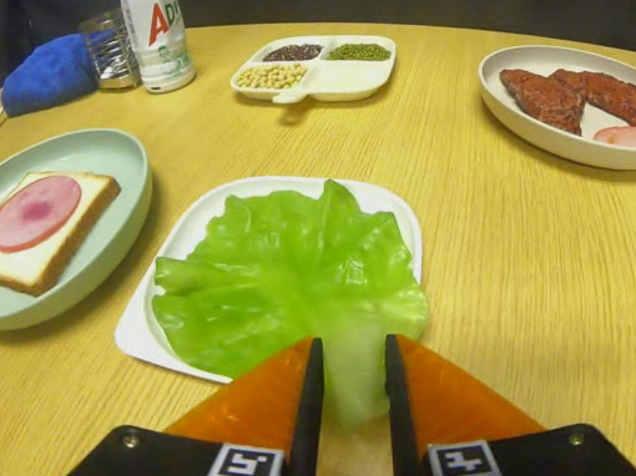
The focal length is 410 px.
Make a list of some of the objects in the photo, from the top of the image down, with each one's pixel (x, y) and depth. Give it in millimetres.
clear glass cup: [105, 35], 407 mm
blue cloth: [57, 71], 418 mm
white divided plate: [327, 81], 387 mm
brown meat patty: [555, 104], 303 mm
green lettuce leaf: [271, 272], 179 mm
white divided plate: [137, 334], 170 mm

